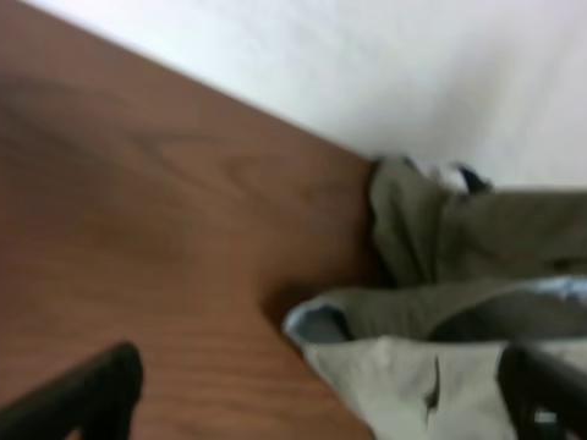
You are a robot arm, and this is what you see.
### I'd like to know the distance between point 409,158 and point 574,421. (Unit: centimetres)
Estimated: 60.2 centimeters.

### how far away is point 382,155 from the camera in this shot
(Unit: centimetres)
It's roughly 62.8 centimeters from the lens.

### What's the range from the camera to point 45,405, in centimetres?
I'd say 6.8 centimeters.

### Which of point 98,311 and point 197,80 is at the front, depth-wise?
point 98,311

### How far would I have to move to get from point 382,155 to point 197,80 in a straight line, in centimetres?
Best guess: 31.3 centimeters.

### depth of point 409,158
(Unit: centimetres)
I'd estimate 63.7 centimeters.

